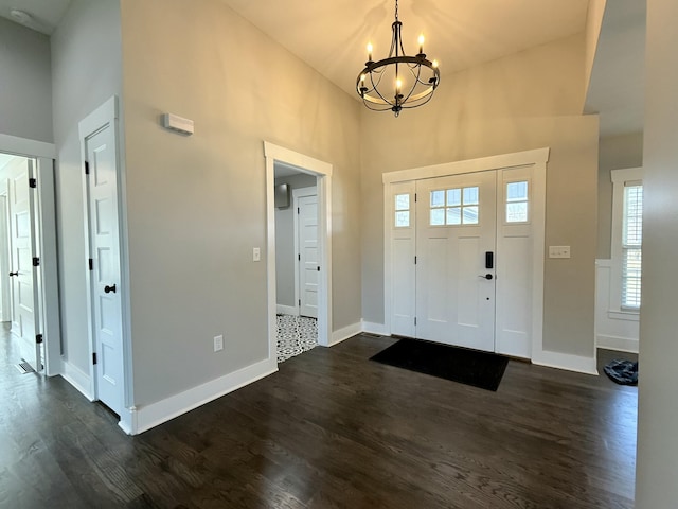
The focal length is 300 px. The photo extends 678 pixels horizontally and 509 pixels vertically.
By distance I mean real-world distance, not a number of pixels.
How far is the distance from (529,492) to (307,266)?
4.39 m

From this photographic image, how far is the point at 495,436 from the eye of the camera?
6.86 feet

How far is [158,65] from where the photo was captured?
2232mm

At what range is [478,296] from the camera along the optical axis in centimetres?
367

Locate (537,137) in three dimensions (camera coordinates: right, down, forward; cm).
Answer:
(212, -125, 324)

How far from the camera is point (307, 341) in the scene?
411 centimetres

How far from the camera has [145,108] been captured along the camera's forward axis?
2.16m

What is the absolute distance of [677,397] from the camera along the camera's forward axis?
2.53 ft

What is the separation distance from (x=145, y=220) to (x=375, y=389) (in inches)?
92.6

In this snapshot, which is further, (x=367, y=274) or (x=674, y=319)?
(x=367, y=274)

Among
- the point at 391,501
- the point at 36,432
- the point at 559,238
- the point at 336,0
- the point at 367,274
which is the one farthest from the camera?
the point at 367,274

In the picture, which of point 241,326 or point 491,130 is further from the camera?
point 491,130

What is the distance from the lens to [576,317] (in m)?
3.09

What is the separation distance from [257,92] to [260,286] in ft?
6.27

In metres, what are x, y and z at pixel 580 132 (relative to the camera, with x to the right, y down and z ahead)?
(2.42, -1.23, 3.04)

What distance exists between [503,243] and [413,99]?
2.00 meters

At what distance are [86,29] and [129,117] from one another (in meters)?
1.05

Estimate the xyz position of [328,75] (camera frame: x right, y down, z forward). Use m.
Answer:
(-0.13, -2.23, 3.79)

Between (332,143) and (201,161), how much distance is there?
76.0 inches

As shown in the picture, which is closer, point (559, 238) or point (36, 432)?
point (36, 432)

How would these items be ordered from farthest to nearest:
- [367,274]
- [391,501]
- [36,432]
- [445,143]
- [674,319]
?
1. [367,274]
2. [445,143]
3. [36,432]
4. [391,501]
5. [674,319]

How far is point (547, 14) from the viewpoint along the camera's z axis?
274cm

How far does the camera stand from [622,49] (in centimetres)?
212
